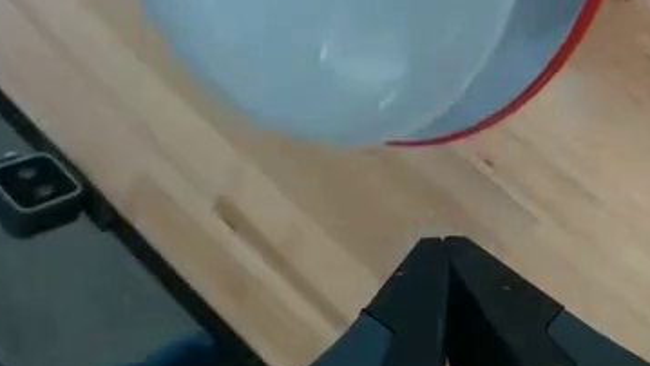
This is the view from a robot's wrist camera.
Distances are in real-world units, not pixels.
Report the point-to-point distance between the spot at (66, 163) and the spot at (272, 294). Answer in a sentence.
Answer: The real-world distance between the spot at (66, 163) and the spot at (272, 294) is approximately 0.187 m.
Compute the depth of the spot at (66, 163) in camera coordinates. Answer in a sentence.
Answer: The camera is separated from the spot at (66, 163) by 0.444 m.
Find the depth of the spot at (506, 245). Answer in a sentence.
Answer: The distance between the camera and the spot at (506, 245) comes out to 0.274 m.
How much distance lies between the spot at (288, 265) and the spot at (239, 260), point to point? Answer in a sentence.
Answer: The Euclidean distance from the spot at (288, 265) to the spot at (239, 260) measures 0.037 m.
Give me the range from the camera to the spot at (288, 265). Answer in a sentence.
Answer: The spot at (288, 265) lies at roughly 0.356 m from the camera.
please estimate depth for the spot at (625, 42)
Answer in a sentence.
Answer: From the lens, the spot at (625, 42) is about 0.222 m away.
